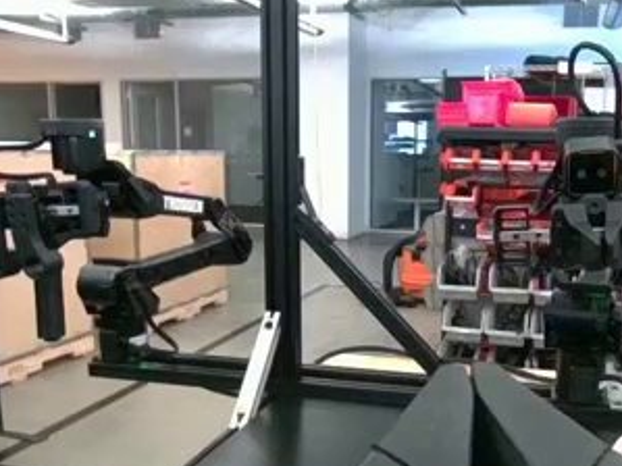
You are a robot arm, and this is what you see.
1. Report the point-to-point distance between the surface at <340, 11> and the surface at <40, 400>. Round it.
about 3.2 m
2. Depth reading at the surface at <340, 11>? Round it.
about 4.8 m
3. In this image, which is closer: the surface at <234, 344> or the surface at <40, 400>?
the surface at <40, 400>
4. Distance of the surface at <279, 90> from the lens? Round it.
about 0.8 m
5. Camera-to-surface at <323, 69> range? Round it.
about 4.7 m
